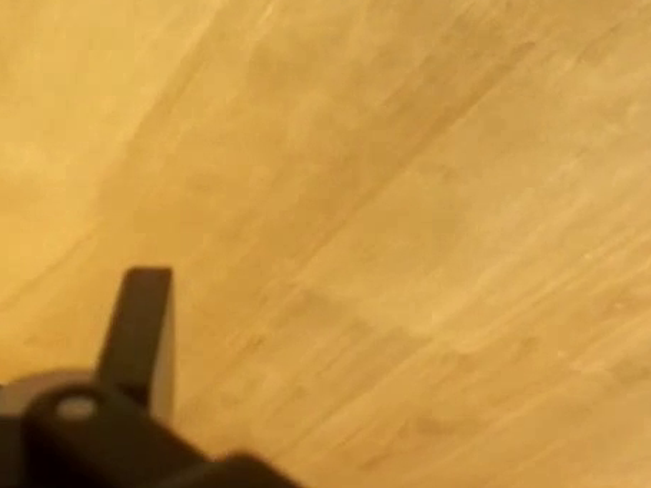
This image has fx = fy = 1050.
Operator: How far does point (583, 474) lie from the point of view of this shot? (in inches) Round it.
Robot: 22 in or so.
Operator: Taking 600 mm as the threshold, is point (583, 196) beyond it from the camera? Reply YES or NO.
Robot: NO
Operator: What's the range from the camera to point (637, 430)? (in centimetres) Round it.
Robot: The camera is 54 cm from point (637, 430).
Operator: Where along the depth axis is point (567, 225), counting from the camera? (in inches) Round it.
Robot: I'd estimate 17 in.
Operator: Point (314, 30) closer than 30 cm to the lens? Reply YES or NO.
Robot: NO
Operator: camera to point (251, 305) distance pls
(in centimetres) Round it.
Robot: I'd estimate 47 cm.
